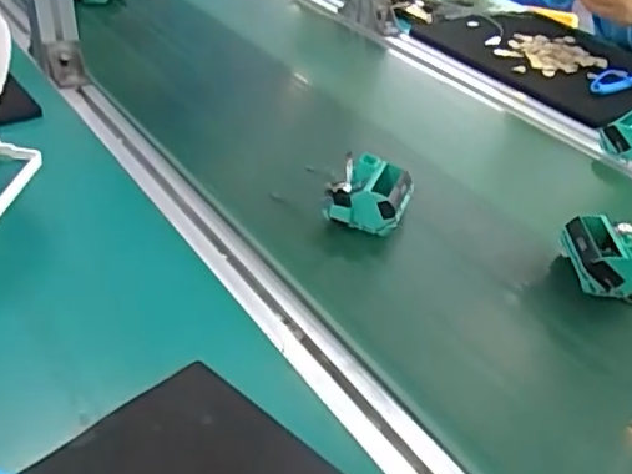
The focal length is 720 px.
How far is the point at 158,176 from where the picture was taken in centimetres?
65.3

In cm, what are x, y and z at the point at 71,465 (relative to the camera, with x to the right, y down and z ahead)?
(-12.9, 12.1, 39.3)

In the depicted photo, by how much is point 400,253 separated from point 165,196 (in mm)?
207

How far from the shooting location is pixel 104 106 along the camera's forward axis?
0.794 metres

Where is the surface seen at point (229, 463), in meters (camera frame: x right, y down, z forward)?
(-0.047, 0.123, 0.397)

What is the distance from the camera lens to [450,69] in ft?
3.092

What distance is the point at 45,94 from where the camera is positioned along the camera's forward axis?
2.572ft

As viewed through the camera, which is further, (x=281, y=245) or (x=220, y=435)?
(x=281, y=245)

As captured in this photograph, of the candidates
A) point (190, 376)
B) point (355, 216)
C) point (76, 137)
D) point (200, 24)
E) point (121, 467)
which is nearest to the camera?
point (121, 467)

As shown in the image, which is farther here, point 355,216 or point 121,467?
point 355,216

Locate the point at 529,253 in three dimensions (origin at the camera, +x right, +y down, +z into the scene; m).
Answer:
(0.200, 0.016, 0.664)

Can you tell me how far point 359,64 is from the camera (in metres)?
1.072

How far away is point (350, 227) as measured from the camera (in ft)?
2.000

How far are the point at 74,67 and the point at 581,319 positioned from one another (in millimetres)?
601

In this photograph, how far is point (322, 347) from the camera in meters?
0.491

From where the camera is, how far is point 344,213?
1.979 feet

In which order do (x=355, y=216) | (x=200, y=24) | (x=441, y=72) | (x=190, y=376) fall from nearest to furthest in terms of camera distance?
1. (x=190, y=376)
2. (x=355, y=216)
3. (x=441, y=72)
4. (x=200, y=24)

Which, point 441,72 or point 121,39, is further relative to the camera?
point 121,39

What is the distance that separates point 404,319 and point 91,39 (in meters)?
0.815

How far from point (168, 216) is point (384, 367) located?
23.8 cm

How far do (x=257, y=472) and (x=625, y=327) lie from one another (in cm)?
31.5

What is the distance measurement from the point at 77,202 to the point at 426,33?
24.03 inches

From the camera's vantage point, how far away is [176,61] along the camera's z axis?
42.77 inches
